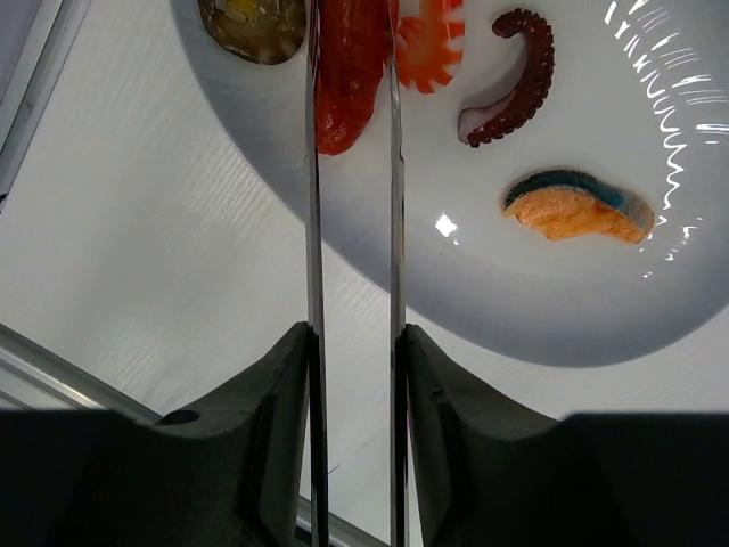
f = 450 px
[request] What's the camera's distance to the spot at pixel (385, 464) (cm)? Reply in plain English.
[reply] In camera coordinates, the spot at pixel (385, 464) has a depth of 33.7 centimeters.
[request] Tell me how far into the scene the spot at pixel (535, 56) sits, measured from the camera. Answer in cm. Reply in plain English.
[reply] The spot at pixel (535, 56) sits 20.0 centimeters from the camera.
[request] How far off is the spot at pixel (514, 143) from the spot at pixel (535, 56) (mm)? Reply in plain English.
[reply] The spot at pixel (514, 143) lies at a distance from the spot at pixel (535, 56) of about 40 millimeters.
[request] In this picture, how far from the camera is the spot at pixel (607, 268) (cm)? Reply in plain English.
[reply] The distance between the lens and the spot at pixel (607, 268) is 24.8 centimeters.
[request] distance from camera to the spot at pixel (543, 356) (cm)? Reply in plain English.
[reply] The z-distance from the camera to the spot at pixel (543, 356) is 25.0 centimeters.
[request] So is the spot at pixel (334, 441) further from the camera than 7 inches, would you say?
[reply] Yes
